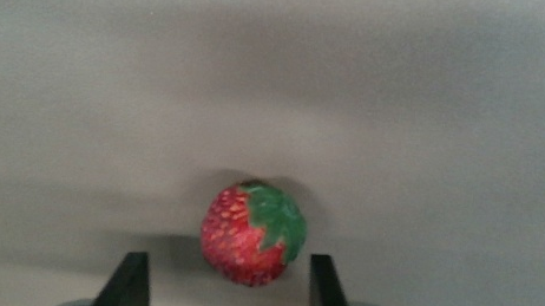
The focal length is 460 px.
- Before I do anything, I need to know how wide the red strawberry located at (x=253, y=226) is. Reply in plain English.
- That'd be about 3.1 centimeters.
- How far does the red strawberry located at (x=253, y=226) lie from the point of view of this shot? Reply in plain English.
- It's about 14.3 centimeters away.
